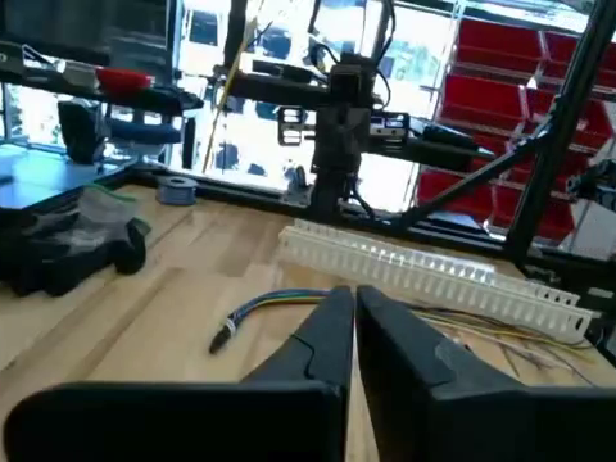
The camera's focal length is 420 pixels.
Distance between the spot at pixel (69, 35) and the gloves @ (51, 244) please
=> 362.4 cm
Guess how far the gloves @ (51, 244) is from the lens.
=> 44.2 cm
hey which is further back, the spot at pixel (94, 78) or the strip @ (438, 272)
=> The spot at pixel (94, 78)
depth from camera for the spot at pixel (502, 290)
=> 51.6 cm
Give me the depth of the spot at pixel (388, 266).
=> 55.1 cm
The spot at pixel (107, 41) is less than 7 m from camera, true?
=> Yes
